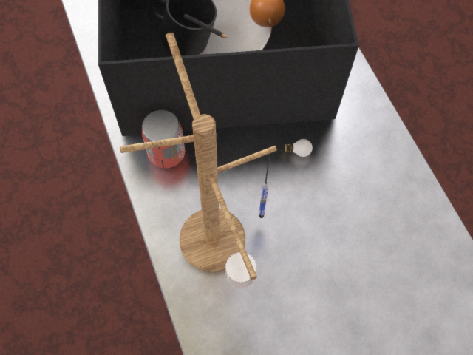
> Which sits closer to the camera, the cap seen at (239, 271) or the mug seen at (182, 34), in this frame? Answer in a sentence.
The closer one is the cap.
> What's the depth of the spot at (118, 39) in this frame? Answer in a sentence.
The spot at (118, 39) sits about 43.7 in away.
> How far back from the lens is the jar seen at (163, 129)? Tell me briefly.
38.3 in, roughly.
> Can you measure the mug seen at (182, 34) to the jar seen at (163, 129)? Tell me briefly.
Around 7.1 in.
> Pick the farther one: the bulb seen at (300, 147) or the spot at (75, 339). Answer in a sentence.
The spot at (75, 339) is deeper.
